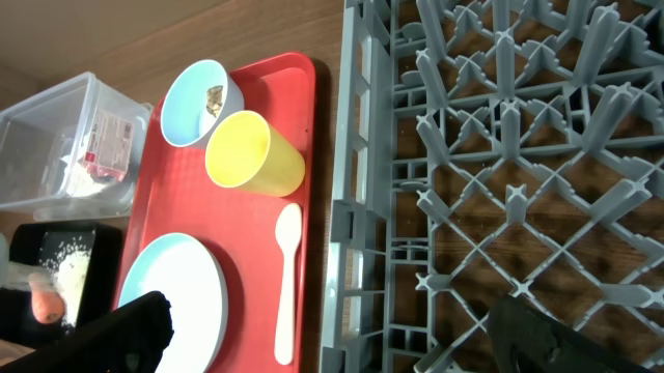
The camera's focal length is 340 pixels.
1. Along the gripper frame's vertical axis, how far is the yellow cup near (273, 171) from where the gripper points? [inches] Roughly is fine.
down: 2
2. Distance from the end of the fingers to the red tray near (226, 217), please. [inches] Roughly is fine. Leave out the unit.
13
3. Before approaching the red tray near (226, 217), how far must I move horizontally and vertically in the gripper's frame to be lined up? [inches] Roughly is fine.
left: 5 / down: 5
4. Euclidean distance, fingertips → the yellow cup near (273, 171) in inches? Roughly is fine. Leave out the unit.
9
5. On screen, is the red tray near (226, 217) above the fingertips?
yes
